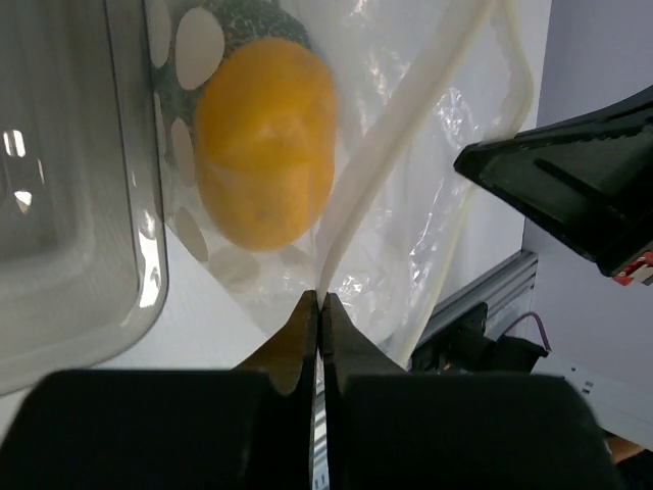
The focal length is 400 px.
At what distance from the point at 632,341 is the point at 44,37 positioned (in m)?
0.943

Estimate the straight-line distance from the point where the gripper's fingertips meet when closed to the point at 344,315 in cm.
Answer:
3.5

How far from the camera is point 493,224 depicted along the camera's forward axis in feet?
2.183

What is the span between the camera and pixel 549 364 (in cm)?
51.8

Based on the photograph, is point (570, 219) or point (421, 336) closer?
point (570, 219)

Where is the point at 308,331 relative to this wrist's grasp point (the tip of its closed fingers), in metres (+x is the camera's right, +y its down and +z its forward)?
(-0.003, 0.002, -0.048)

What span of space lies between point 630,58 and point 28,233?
31.52 inches

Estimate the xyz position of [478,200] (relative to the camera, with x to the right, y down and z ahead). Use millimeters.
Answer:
(231, -74, 611)

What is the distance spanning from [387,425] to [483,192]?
63.7cm

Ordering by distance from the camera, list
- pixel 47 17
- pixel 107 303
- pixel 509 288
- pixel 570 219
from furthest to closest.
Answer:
pixel 509 288
pixel 107 303
pixel 570 219
pixel 47 17

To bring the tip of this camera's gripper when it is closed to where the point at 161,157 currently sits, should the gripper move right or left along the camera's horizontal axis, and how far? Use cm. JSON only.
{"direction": "left", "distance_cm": 8.7}

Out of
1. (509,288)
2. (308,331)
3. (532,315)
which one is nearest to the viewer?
(308,331)

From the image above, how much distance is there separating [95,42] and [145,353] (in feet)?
0.550

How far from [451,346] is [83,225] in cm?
56.6

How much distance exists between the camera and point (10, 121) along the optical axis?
16.7 cm

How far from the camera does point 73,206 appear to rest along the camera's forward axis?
193 millimetres

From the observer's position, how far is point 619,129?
0.552ft

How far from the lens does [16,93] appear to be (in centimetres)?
16.6

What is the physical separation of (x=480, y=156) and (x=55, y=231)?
21.0 cm

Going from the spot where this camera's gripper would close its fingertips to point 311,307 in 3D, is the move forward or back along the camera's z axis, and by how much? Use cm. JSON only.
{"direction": "back", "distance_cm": 2.7}

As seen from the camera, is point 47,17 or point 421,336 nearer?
point 47,17

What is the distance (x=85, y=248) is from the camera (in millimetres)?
201

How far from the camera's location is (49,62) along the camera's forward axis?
0.560 ft

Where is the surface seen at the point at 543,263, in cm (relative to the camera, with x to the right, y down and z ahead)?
(44.8, 3.2, 82.3)

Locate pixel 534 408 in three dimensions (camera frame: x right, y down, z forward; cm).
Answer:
(1.6, 1.3, 3.2)

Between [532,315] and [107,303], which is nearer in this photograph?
[107,303]

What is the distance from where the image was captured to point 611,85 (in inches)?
25.23
